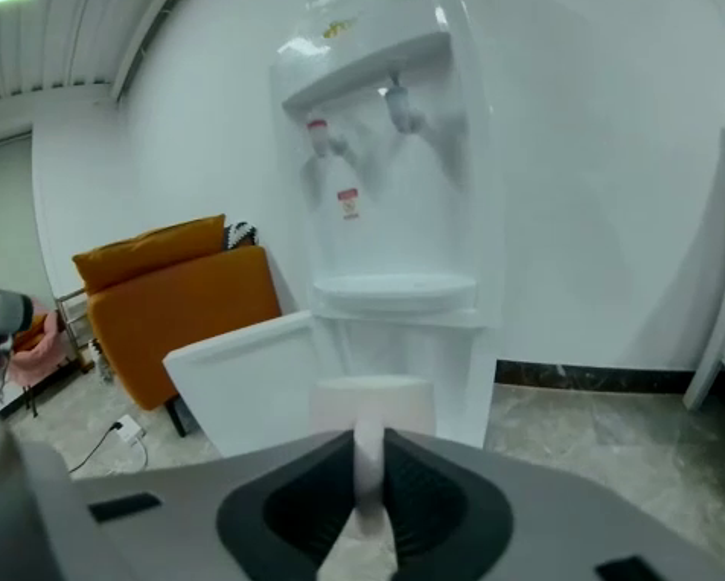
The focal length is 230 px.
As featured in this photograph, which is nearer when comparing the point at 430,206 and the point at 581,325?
the point at 430,206

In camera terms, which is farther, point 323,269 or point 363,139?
point 323,269

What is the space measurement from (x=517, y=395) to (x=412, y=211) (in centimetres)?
65.3

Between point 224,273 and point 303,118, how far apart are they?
2.285 feet

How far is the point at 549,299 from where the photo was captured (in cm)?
50.2

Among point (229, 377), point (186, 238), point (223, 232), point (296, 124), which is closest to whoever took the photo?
point (296, 124)

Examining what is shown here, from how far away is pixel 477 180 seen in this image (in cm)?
22.5

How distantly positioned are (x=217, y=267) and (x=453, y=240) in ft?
2.707

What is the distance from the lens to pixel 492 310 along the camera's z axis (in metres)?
0.247

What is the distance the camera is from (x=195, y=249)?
73.4 centimetres

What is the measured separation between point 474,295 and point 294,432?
0.455 m

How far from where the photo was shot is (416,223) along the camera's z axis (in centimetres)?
28.5

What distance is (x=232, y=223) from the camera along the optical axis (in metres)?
1.024

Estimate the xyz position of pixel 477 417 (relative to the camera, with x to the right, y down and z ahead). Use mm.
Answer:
(198, 214, 333)

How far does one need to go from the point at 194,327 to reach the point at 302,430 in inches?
21.60

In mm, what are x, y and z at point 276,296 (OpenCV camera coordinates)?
(-397, 24, 1028)

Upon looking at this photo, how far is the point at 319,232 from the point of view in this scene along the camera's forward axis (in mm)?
356

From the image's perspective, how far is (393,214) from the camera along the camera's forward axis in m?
0.297

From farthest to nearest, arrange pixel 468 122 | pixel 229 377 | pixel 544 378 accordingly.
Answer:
pixel 544 378, pixel 229 377, pixel 468 122

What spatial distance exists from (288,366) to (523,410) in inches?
25.20

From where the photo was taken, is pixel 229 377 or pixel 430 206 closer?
pixel 430 206

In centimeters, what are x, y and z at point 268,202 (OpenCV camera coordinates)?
(-37.2, -35.8, 87.1)

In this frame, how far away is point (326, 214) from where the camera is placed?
34.7 centimetres
